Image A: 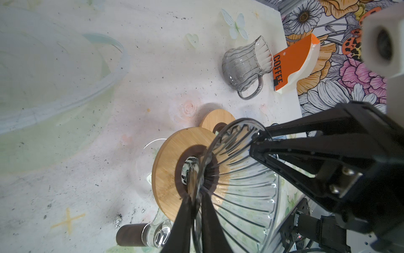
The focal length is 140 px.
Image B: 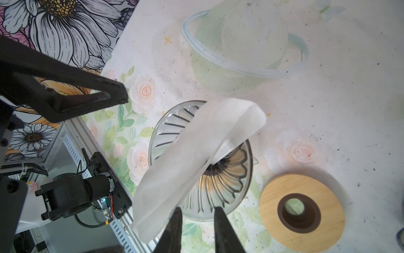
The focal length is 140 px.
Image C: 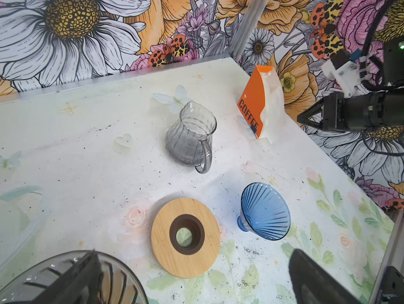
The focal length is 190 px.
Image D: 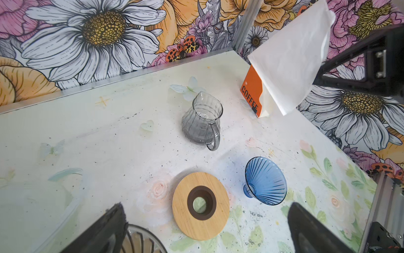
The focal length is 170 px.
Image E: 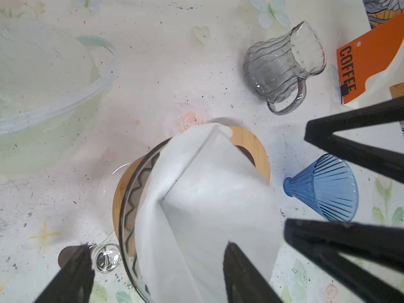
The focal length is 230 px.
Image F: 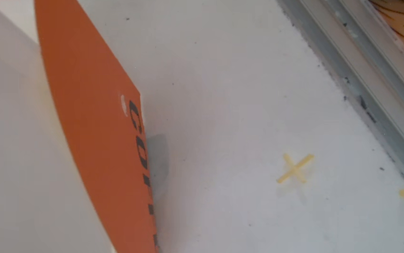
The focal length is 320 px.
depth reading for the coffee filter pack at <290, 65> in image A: 46.7 centimeters
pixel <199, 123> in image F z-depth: 21.1 centimeters
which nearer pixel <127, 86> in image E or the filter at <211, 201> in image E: the filter at <211, 201> in image E
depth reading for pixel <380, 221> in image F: 20.2 centimeters
